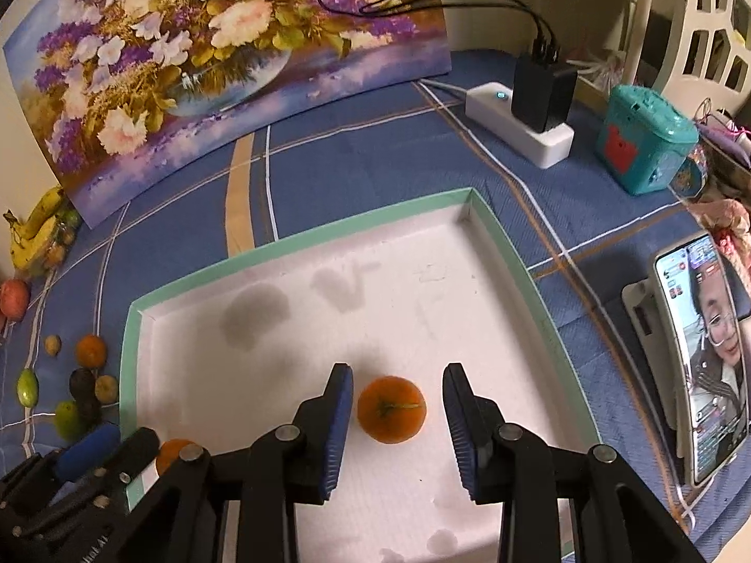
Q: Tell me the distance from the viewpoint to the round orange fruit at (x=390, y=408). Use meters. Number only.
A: 0.147
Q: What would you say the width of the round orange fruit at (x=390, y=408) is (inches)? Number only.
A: 1.4
